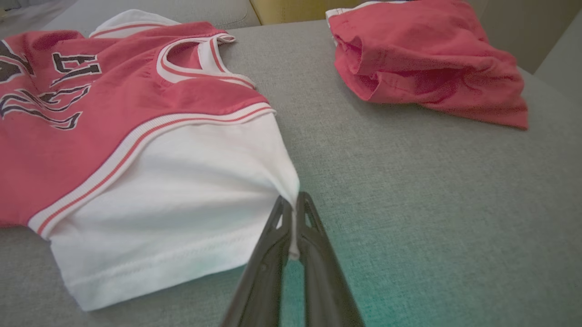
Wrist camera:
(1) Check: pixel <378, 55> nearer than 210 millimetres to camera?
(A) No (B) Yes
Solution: (B) Yes
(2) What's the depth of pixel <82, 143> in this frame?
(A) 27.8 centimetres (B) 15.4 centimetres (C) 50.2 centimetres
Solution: (B) 15.4 centimetres
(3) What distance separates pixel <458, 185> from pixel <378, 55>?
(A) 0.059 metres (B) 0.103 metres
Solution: (B) 0.103 metres
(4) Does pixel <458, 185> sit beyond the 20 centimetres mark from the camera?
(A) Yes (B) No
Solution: (B) No
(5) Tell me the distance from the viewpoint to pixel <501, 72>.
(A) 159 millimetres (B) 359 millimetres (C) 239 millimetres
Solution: (A) 159 millimetres
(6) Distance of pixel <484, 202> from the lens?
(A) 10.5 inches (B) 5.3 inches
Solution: (B) 5.3 inches
